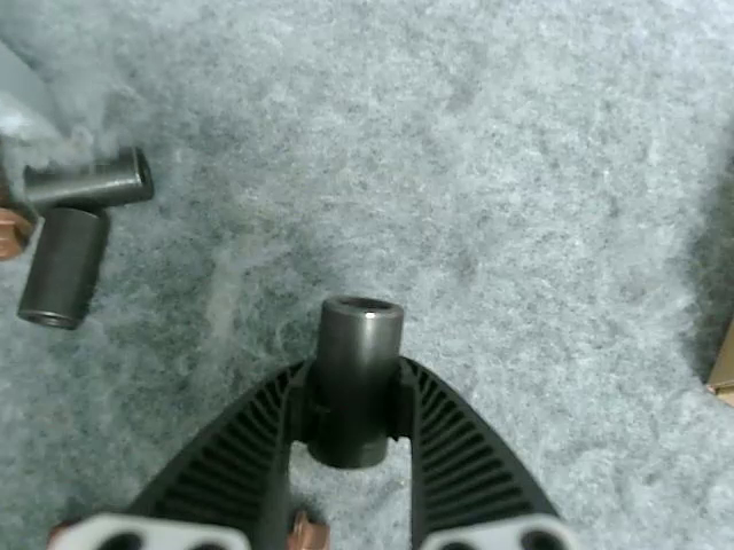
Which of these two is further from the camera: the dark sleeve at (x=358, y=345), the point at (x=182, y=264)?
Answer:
point at (x=182, y=264)
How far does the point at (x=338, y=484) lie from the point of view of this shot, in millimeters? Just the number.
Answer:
152
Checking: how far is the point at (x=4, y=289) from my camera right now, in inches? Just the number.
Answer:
6.2
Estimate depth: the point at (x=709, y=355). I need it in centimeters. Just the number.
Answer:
17.9
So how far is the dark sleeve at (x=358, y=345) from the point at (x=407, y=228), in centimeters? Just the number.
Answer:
7.2
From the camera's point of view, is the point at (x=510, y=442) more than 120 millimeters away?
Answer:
yes
